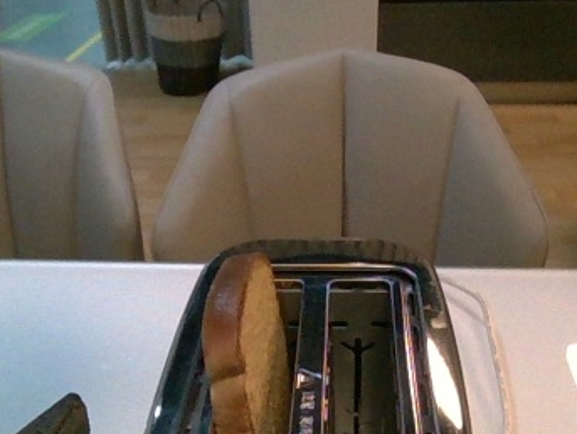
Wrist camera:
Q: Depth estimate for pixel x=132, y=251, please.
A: About 91.1 centimetres.
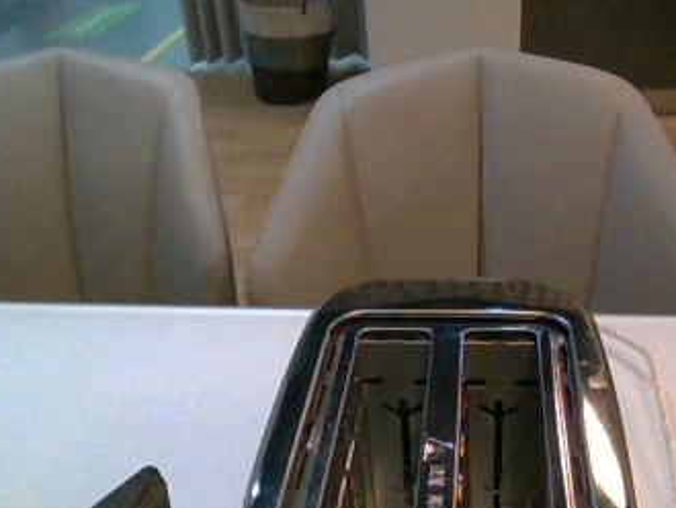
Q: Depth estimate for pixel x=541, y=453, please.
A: About 33.7 centimetres.
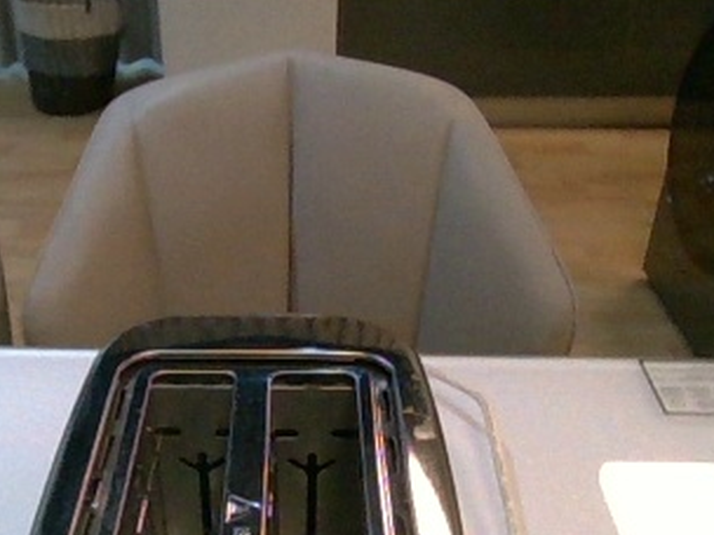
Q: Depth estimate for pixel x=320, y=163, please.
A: About 93.0 centimetres.
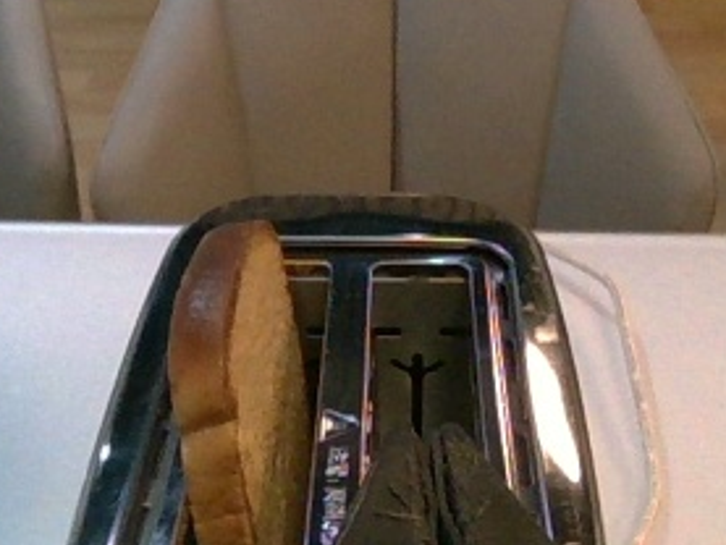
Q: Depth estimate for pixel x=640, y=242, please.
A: About 76.1 centimetres.
